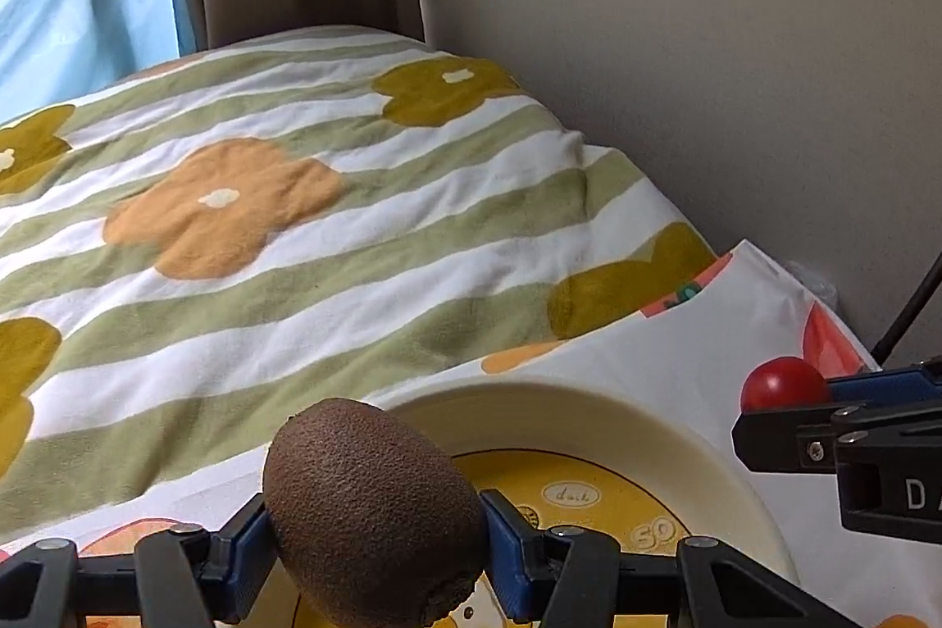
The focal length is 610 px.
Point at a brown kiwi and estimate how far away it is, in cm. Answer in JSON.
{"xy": [381, 533], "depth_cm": 11.9}
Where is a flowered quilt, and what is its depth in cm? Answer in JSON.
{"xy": [85, 307], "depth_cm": 58.1}
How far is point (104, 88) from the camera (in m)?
0.92
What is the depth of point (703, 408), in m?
0.26
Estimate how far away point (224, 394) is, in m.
0.51
